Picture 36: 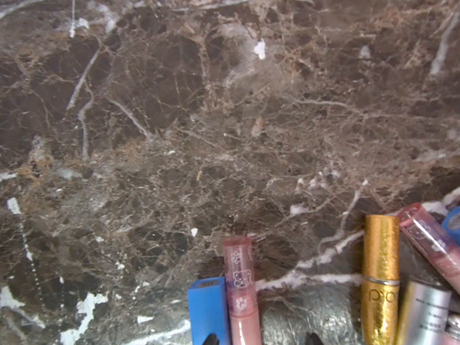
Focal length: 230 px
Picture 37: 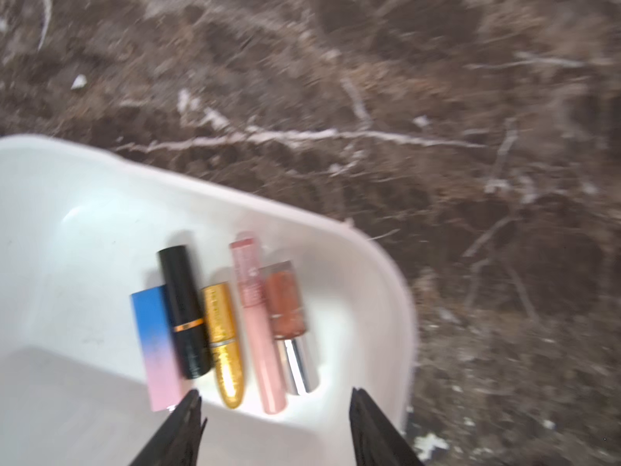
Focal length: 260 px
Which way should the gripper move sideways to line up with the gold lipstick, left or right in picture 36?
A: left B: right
B
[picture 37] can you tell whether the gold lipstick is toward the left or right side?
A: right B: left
B
